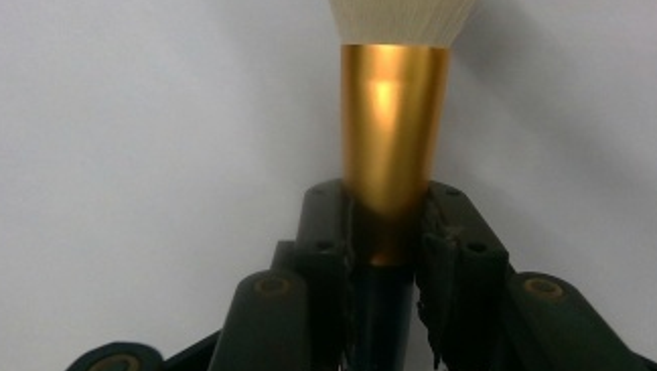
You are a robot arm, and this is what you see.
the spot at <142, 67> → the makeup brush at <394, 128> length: 9 centimeters
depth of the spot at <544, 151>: 13 centimeters
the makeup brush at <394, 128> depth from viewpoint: 8 centimeters
